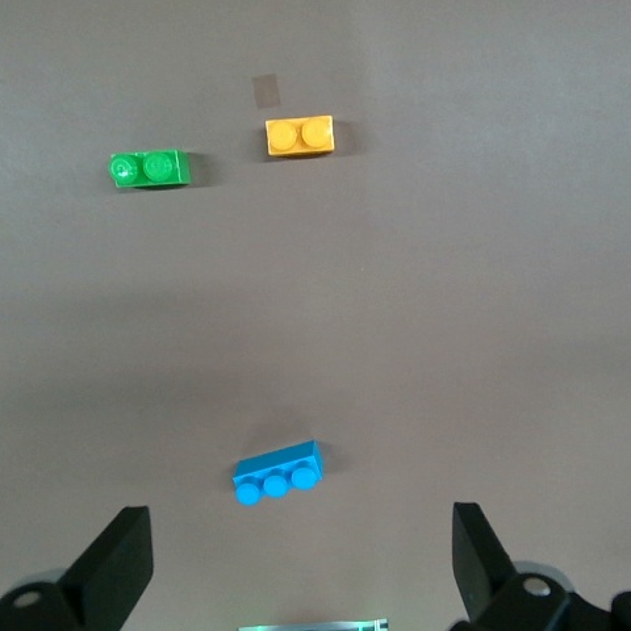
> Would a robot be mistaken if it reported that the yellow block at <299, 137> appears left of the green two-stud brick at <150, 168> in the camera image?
yes
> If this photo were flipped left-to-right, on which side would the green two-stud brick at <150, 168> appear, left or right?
right
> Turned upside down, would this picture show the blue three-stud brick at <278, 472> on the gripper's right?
yes
